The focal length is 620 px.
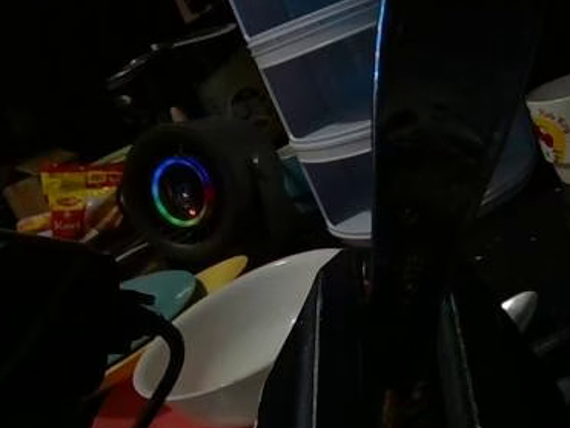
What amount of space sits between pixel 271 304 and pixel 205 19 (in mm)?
828

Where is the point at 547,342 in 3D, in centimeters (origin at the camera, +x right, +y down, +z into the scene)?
(14.4, 7.0, 32.9)

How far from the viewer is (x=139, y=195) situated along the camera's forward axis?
68.7 centimetres

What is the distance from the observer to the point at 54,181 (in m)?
1.165

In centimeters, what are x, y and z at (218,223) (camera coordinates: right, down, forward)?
(-6.7, 0.7, 65.1)

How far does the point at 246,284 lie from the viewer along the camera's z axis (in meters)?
0.454

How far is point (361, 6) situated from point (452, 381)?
459 mm

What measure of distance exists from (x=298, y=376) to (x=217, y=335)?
37.5cm

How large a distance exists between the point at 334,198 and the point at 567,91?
0.798ft

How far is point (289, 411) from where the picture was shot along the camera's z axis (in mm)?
70

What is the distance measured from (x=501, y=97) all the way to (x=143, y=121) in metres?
0.767

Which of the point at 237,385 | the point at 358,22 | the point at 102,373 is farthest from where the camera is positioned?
the point at 358,22

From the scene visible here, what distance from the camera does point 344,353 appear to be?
0.074 m

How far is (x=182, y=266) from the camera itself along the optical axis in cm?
68.8

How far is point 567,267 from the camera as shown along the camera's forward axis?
0.394m

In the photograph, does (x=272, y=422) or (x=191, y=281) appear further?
(x=191, y=281)

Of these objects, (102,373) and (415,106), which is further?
(102,373)

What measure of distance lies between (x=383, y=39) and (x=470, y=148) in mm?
19

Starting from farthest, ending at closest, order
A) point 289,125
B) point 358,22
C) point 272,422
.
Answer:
point 289,125
point 358,22
point 272,422

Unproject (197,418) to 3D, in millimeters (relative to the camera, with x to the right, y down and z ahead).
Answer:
(-47, 111, 351)

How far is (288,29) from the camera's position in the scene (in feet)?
1.691

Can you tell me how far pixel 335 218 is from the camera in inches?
24.90

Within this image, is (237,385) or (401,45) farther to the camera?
(237,385)
